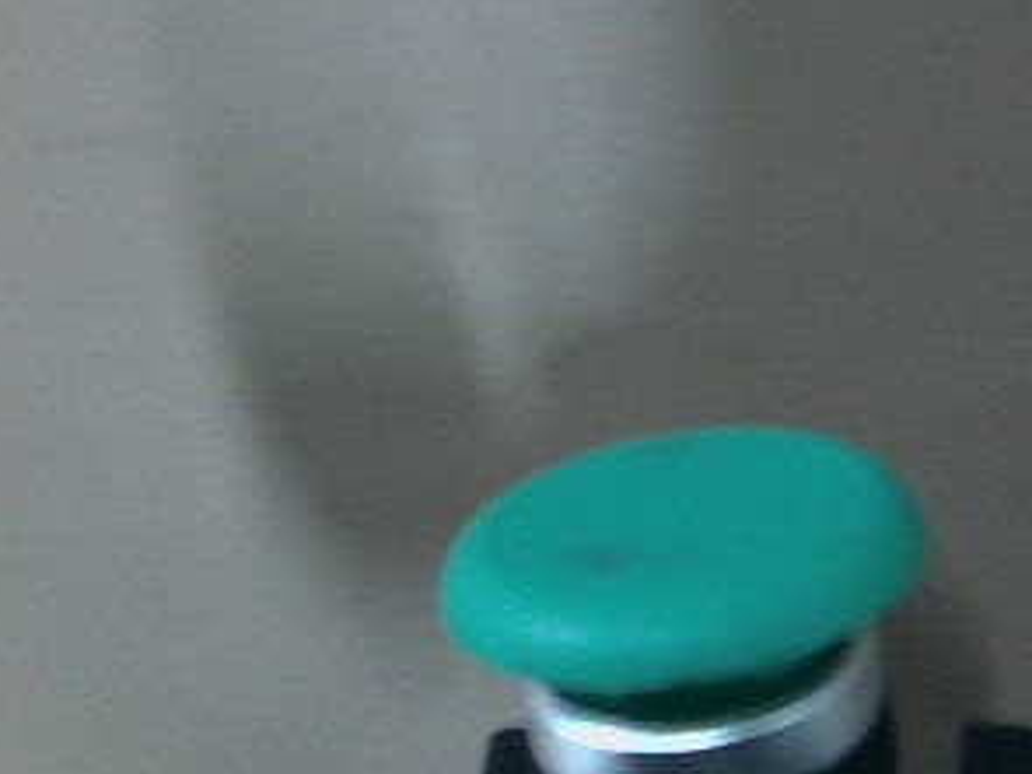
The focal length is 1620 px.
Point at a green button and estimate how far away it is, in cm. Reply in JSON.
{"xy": [701, 558], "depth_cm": 13.5}
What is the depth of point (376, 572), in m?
0.172
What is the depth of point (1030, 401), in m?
0.164
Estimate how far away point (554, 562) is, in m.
0.135
